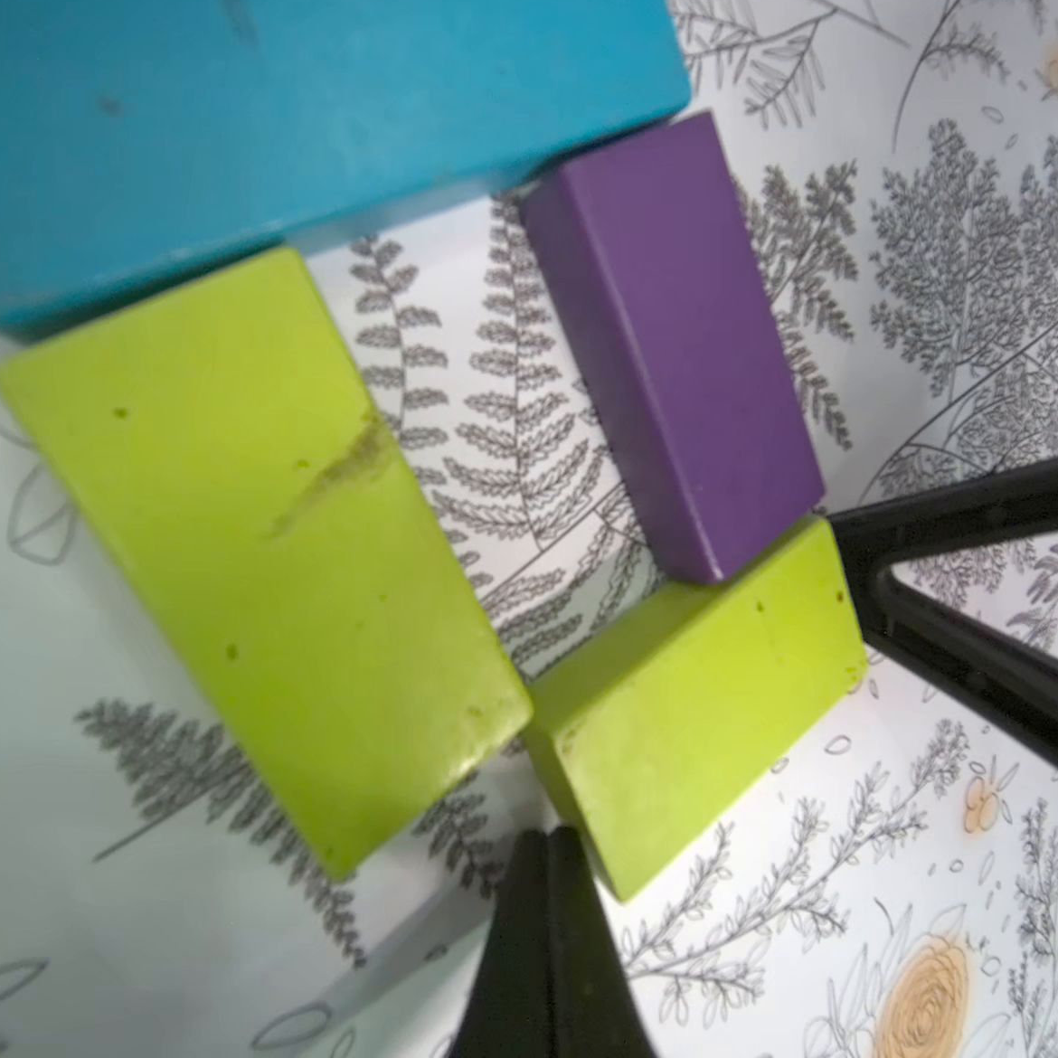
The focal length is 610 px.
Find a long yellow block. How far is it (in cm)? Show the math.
Location: (200, 419)
Endpoints: (137, 306), (457, 778)
Size in the image = √((457 − 137)² + (778 − 306)²) = 570 px
Real size ≈ 5.9 cm
Distance = focal length × real size / size in the image = 610 × 5.9 / 570 = 6.3 cm
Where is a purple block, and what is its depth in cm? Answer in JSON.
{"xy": [634, 223], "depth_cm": 8.3}
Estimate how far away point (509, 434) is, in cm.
9.2
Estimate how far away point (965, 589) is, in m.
0.151
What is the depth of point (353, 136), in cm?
6.6
